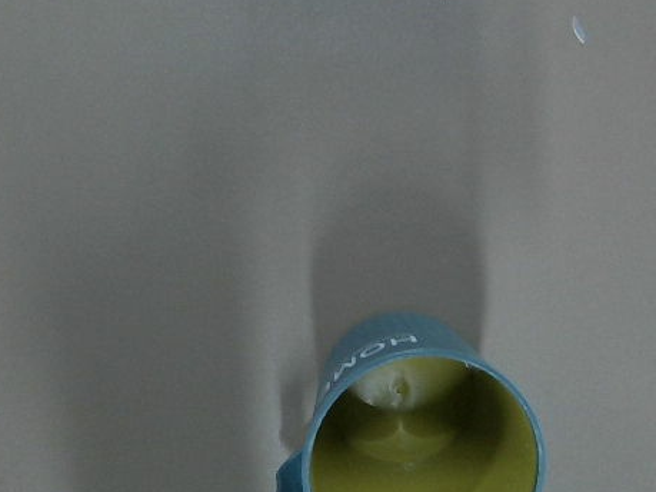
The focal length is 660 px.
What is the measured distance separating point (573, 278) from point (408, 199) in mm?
90

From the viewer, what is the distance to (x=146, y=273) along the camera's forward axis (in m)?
0.318

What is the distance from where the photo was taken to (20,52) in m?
0.312

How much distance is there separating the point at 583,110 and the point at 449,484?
18.4cm

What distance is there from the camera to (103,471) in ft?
1.059

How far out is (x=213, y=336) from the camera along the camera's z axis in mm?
319

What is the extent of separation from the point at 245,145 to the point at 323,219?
5.1 cm

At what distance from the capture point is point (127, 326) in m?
0.319

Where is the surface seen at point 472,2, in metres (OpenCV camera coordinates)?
(0.068, -0.115, 0.311)

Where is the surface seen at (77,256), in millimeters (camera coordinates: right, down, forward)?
(-118, 5, 317)

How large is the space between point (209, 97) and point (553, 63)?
164 millimetres

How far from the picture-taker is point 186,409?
321mm

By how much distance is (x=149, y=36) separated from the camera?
0.312 metres

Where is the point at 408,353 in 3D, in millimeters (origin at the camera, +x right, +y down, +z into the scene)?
(29, 39, 240)

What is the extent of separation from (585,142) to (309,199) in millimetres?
135

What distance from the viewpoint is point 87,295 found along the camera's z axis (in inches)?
12.53

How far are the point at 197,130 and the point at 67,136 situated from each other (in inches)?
2.39

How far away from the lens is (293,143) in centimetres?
31.5
